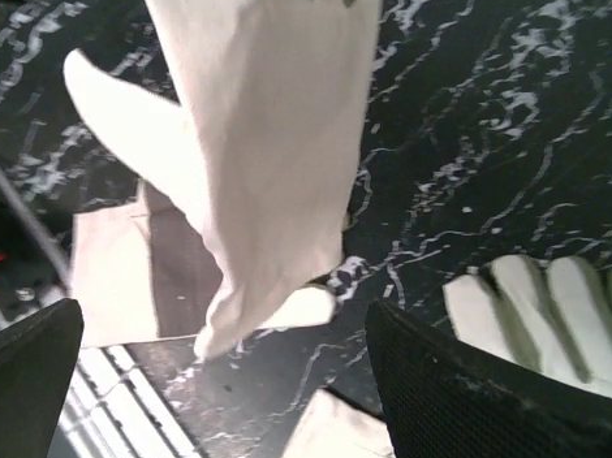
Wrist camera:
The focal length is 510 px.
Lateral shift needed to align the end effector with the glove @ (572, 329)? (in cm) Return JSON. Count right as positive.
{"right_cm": 24.1}

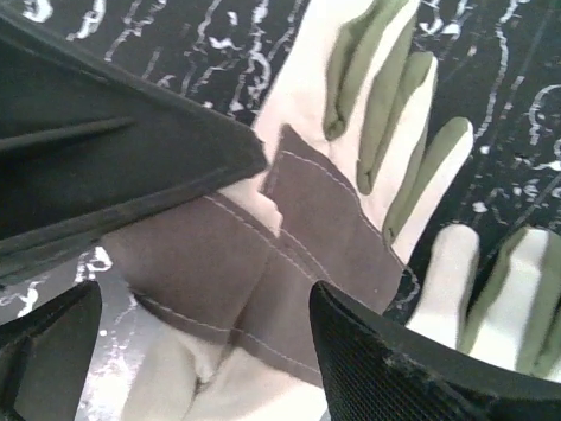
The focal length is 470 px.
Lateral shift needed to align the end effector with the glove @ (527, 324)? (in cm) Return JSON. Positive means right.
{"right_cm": 17.6}

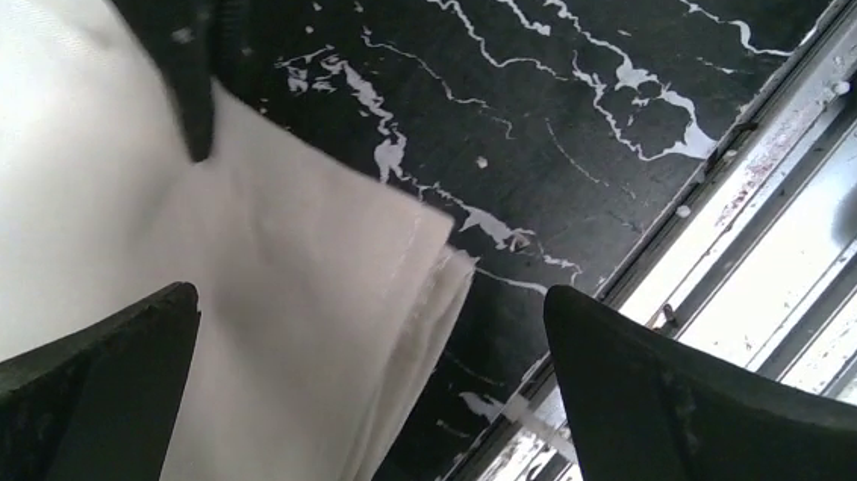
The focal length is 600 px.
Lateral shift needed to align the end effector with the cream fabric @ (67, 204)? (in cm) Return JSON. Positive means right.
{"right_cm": -9.4}

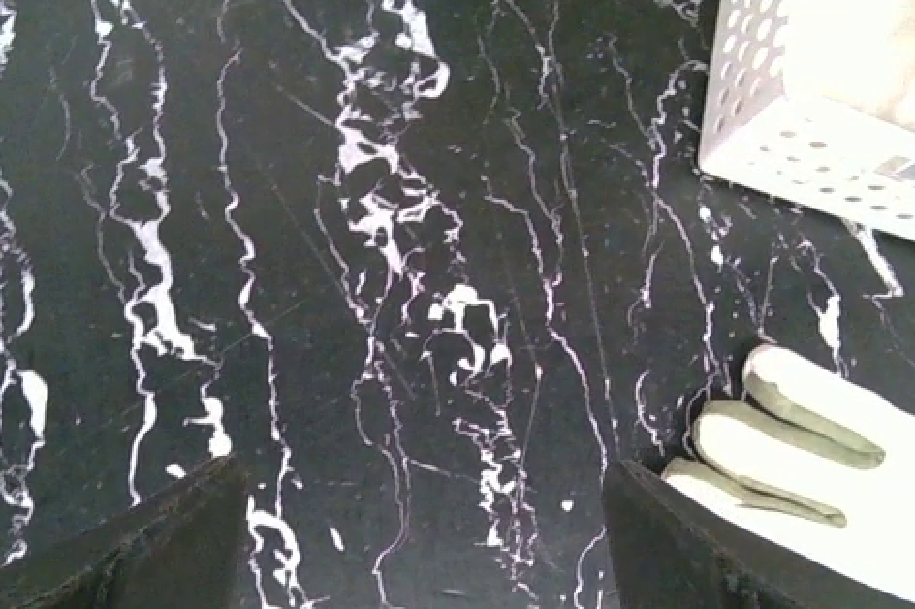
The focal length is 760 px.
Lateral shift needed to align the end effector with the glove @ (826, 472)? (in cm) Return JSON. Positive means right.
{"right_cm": 18.7}

